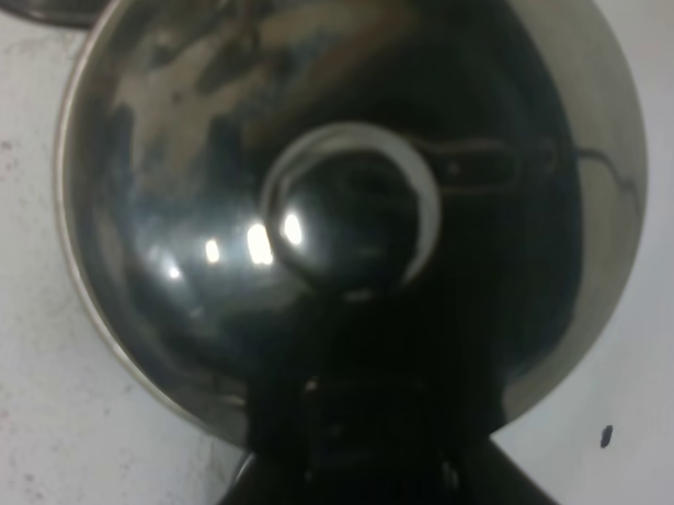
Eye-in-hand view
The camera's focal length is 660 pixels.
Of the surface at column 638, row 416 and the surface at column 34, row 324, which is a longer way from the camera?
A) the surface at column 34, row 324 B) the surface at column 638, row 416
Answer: B
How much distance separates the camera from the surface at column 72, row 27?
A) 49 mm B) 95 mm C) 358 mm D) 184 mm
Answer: D
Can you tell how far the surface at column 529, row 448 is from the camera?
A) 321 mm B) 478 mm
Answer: A
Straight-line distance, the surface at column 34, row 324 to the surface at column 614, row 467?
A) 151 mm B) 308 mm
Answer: B
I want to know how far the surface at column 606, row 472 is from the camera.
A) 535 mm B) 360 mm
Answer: B
